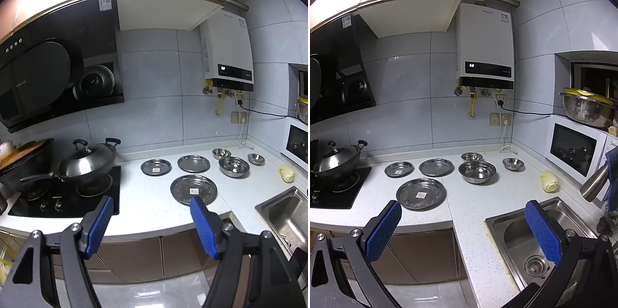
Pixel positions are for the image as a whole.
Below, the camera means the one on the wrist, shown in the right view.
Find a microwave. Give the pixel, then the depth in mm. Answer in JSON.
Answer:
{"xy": [577, 149], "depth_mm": 481}

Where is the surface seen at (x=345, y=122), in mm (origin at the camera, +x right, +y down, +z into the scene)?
(-771, -214, 703)

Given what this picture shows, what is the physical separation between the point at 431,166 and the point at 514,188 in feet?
1.546

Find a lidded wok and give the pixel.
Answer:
(337, 163)

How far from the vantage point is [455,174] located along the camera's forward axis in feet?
2.455

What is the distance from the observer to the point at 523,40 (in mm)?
690

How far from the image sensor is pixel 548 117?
26.35 inches

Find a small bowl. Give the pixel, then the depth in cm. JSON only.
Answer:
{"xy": [472, 156], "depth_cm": 89.1}

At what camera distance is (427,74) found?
2.486 feet

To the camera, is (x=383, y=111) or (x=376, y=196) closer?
(x=376, y=196)

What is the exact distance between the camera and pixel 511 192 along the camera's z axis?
0.600 m

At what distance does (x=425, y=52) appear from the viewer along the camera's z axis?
69.7 cm

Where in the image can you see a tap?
(595, 182)

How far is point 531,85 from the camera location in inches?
29.70

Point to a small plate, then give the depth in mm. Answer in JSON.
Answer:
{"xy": [399, 169], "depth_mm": 775}

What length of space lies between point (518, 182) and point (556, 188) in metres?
0.195

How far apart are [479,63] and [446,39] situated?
294mm

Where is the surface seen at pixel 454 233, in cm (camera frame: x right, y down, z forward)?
(-3.7, 29.7, 48.6)

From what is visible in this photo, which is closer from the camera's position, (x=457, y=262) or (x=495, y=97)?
(x=457, y=262)

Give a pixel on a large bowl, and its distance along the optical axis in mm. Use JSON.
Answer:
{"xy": [477, 172], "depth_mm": 739}

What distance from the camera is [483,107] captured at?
0.929 meters

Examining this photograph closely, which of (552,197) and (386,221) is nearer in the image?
(386,221)

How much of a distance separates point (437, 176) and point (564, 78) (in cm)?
87.5
